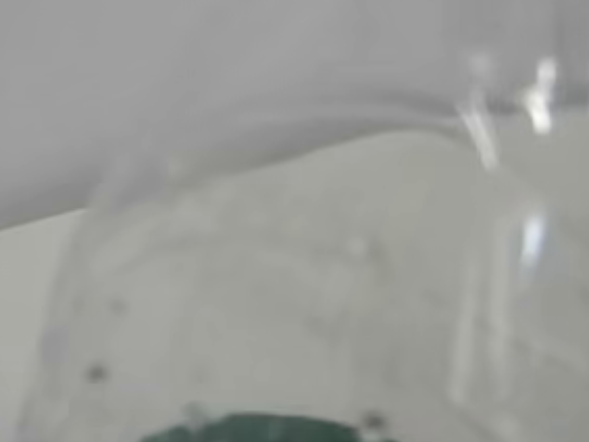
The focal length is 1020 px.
the point at (400, 332) observed depth = 10.9 inches
the point at (546, 355) observed depth = 10.9 inches
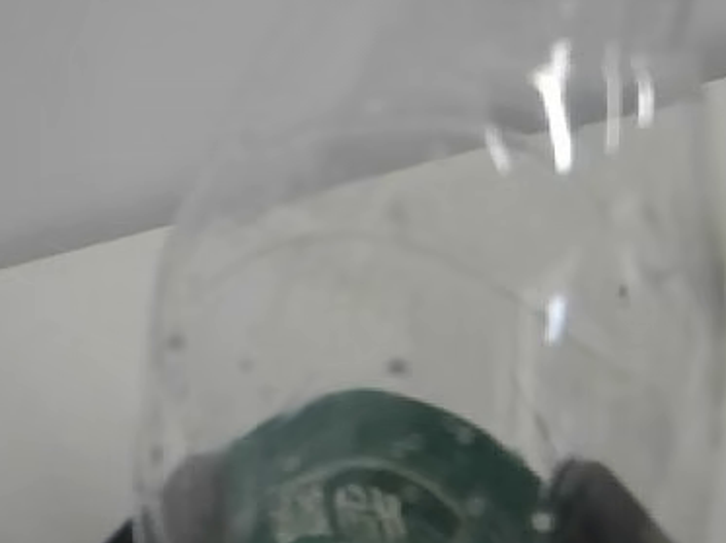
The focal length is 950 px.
the point at (176, 281) observed depth = 11.3 inches
the point at (80, 222) observed depth = 12.0 inches
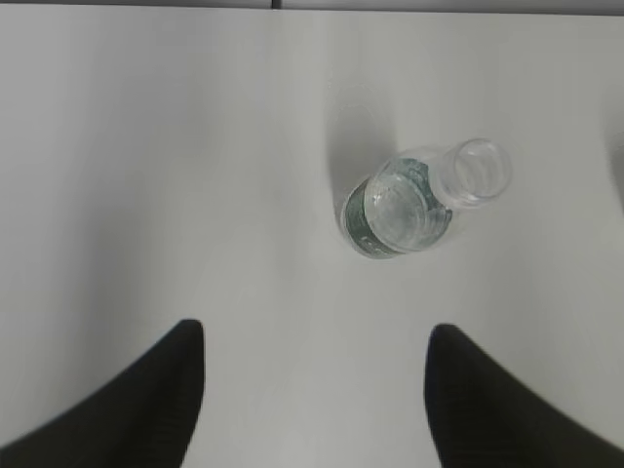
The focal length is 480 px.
the point at (303, 410) observed depth = 13.6 inches
the point at (71, 143) observed depth = 14.2 inches
